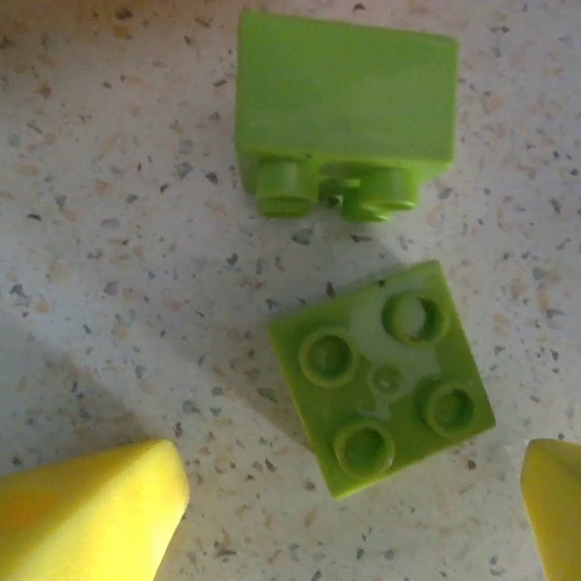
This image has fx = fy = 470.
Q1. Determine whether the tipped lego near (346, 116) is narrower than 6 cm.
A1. yes

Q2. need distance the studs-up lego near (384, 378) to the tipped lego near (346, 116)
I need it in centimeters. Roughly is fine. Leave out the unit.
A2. 4

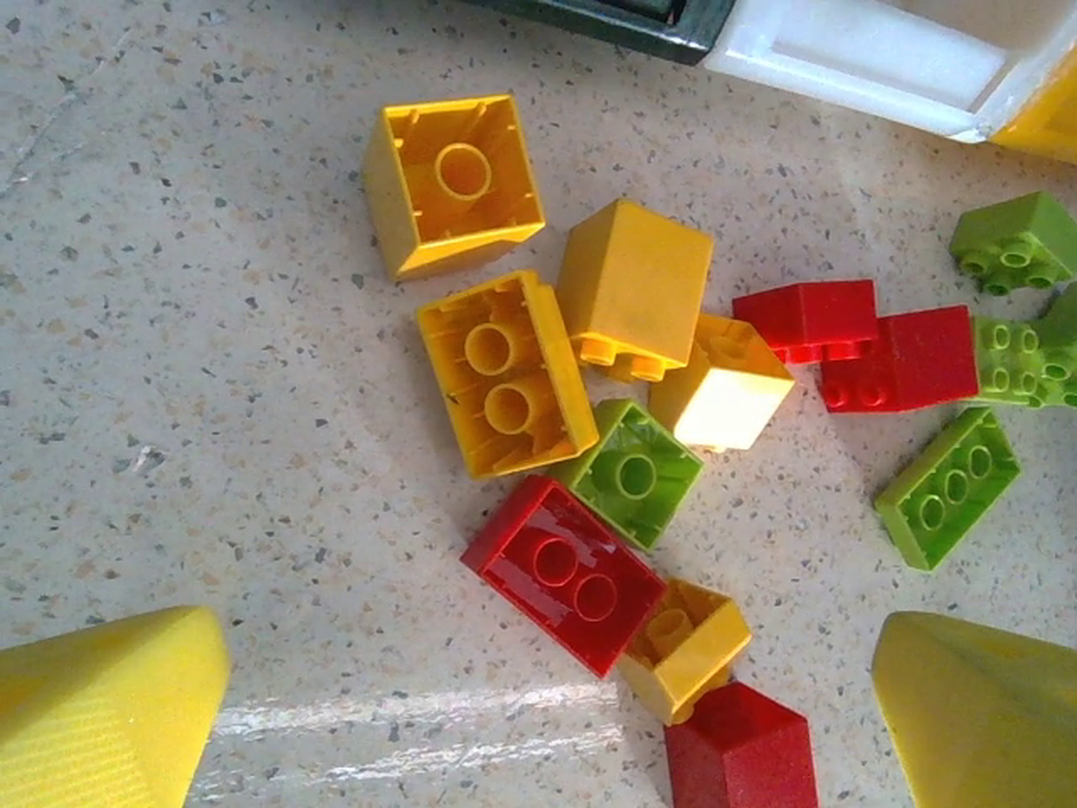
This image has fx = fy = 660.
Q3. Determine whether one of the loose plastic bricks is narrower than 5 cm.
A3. yes

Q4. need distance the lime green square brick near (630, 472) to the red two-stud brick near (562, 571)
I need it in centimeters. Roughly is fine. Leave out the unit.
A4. 3

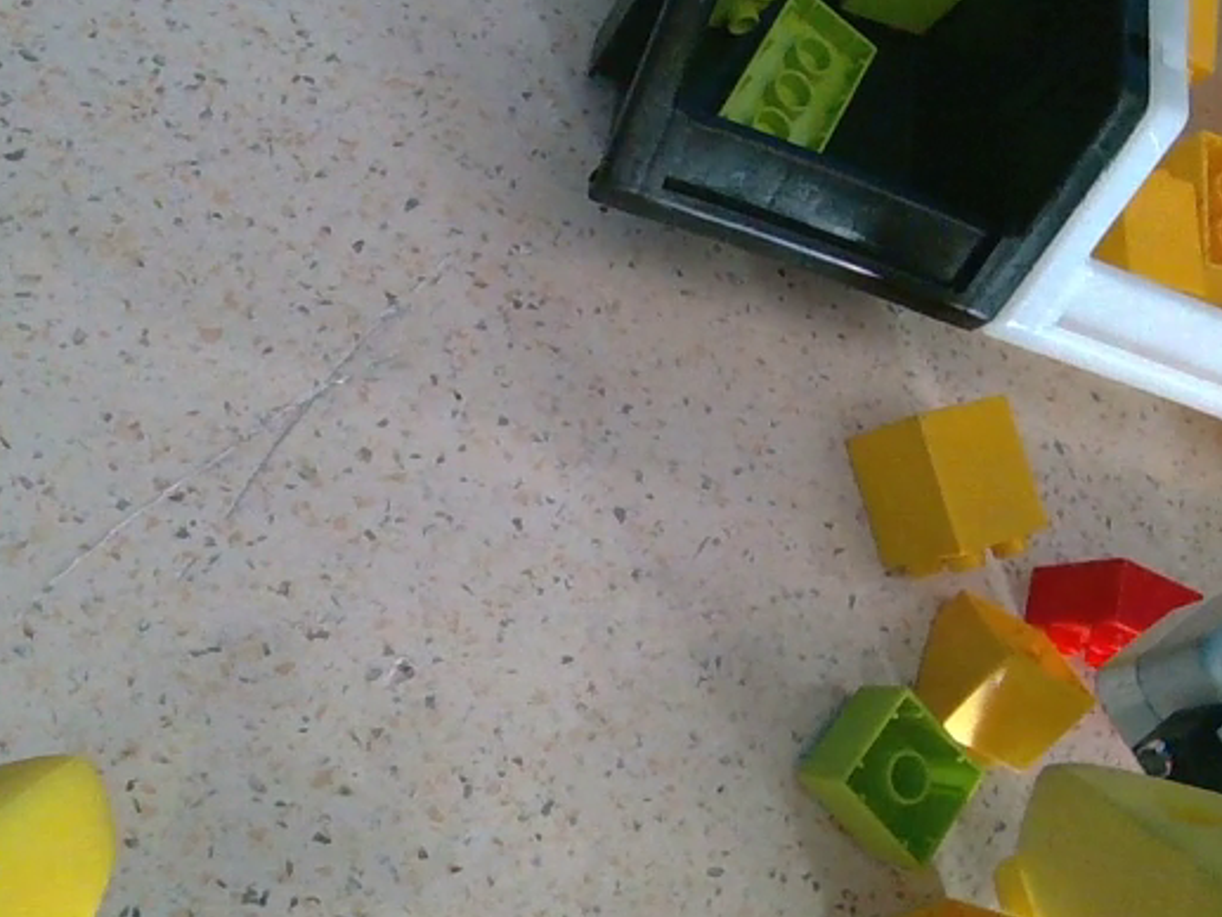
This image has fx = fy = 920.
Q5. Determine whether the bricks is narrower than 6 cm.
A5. yes

